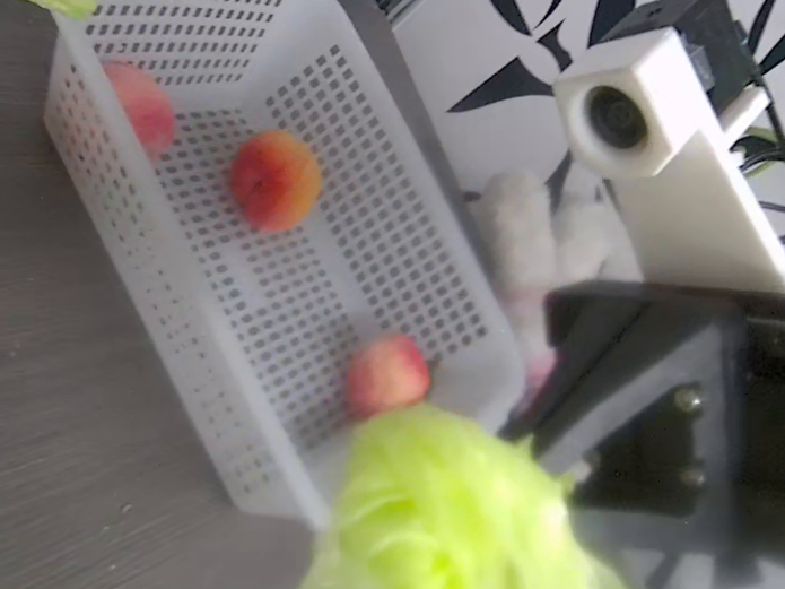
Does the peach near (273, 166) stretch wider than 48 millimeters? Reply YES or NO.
YES
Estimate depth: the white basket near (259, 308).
About 555 millimeters
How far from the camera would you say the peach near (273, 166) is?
About 547 millimeters
